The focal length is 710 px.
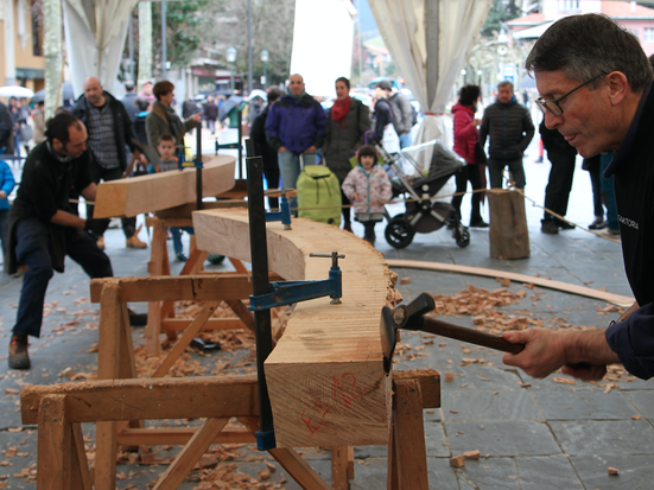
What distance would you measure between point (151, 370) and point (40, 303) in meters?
0.95

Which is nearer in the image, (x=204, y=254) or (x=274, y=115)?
(x=204, y=254)

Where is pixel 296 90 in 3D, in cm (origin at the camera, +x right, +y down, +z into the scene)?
(-37, -187, 866)

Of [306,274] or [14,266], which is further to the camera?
[14,266]

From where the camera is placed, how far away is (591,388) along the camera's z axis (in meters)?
4.02

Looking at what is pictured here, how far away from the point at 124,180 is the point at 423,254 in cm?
427

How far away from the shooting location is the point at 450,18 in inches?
369

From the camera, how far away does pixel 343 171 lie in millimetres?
8642

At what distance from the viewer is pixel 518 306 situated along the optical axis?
5687mm

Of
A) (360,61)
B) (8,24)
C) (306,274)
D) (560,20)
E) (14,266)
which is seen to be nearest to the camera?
(560,20)

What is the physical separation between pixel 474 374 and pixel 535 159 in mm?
15813

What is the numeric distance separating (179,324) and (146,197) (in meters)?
1.16

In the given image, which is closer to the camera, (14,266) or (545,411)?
(545,411)

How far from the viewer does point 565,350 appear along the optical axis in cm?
171

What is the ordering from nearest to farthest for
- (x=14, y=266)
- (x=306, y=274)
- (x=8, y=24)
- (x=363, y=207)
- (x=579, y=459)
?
(x=306, y=274) < (x=579, y=459) < (x=14, y=266) < (x=363, y=207) < (x=8, y=24)

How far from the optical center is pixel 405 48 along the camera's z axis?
940cm

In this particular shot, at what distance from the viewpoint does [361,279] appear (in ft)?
8.11

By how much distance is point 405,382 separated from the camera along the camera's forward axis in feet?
6.30

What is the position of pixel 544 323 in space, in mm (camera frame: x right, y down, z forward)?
(1623, 586, 5241)

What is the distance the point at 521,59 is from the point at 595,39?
37.7 m

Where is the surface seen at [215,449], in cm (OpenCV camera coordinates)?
(-53, 98, 346)

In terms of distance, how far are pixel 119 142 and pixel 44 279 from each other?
3749 mm

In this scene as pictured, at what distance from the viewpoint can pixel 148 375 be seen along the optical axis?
4.42 metres
